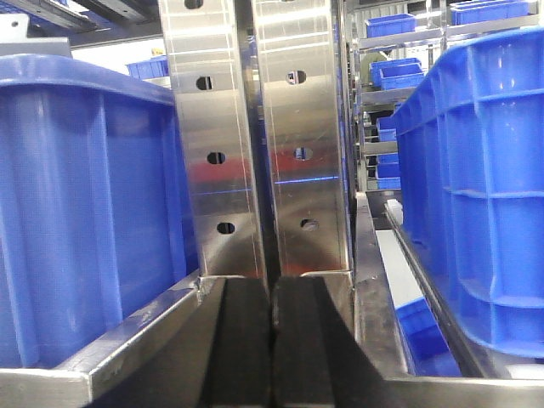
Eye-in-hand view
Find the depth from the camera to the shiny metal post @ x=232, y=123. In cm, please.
28.5 centimeters
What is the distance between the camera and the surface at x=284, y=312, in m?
0.095 meters
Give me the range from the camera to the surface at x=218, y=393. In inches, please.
2.8 inches
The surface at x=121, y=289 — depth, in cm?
28.6 centimeters
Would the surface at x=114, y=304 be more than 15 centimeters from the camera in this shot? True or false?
true
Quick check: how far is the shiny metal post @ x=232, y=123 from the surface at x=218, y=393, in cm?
22.8 centimeters
